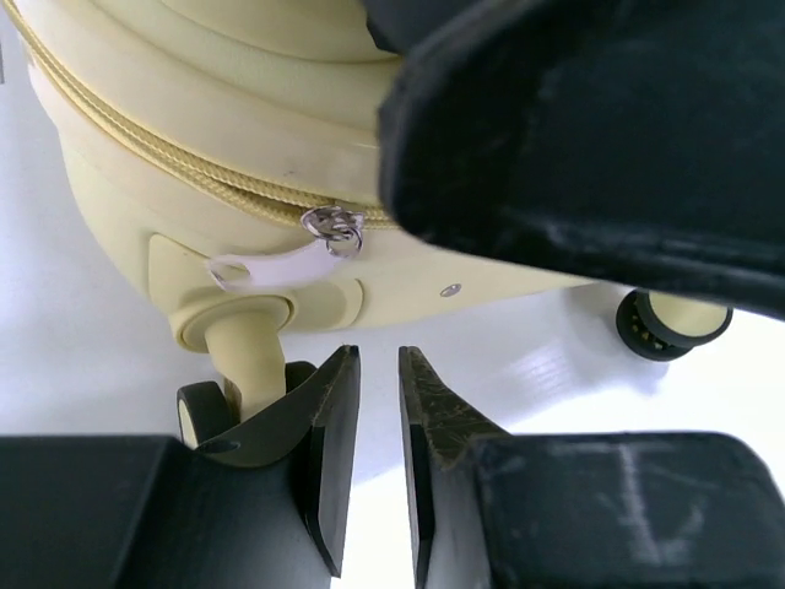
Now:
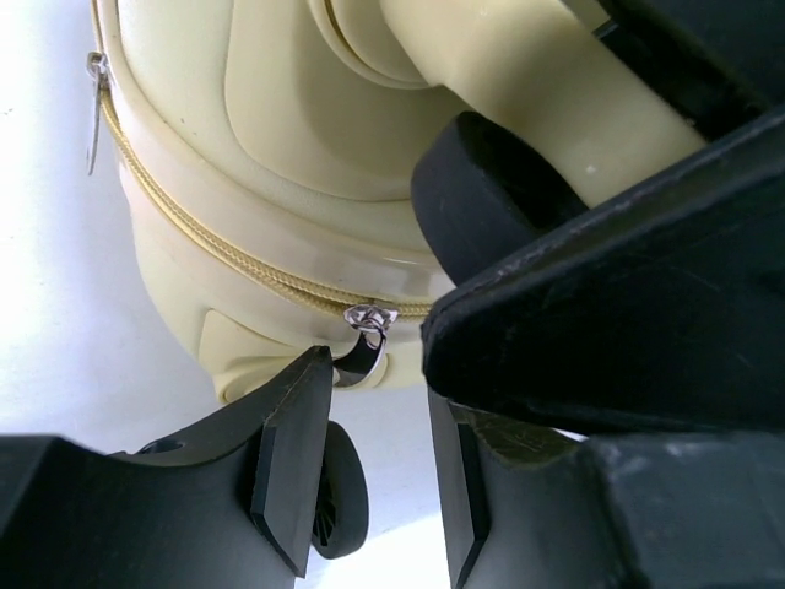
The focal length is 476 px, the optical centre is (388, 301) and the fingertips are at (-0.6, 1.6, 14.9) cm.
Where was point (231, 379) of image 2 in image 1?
[187, 317]
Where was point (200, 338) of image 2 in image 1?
[148, 271]
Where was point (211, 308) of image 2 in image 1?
[154, 232]
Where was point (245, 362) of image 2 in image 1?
[200, 295]
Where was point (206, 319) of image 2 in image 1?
[151, 247]
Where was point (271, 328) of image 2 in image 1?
[220, 247]
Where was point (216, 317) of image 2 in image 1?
[161, 242]
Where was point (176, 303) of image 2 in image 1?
[117, 233]
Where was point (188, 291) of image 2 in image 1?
[125, 213]
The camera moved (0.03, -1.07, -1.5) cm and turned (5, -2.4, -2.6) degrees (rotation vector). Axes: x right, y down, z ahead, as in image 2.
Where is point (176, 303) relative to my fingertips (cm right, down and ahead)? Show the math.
Same point in image 1: (117, 233)
Lens distortion: small
With the camera's turn undone = (117, 233) rotated by (-5, 2.4, 2.6) degrees = (148, 265)
Disparity in y = 265 - 303 = -38 px
Pixels from centre = 265 - 301 = -36 px
Depth = (focal length * move down - pixels from centre * move ahead) / disparity = (476 * (-1.07) - (-36) * (-1.5)) / (-38) = (-509.32 - 54) / (-38) = -563.32 / (-38) = 14.8 cm
Right of the camera = (x - centre x) * depth / focal length = (176 - 388) * 14.8 / 476 = -6.6 cm
Down from the camera = (y - centre y) * depth / focal length = (303 - 301) * 14.8 / 476 = 0.1 cm
From the fingertips = (right, down, depth) - fingertips = (-6.6, 0.1, 14.8) - (-0.6, 1.6, 14.9) = (-6.0, -1.5, -0.1) cm
Between the fingers? no
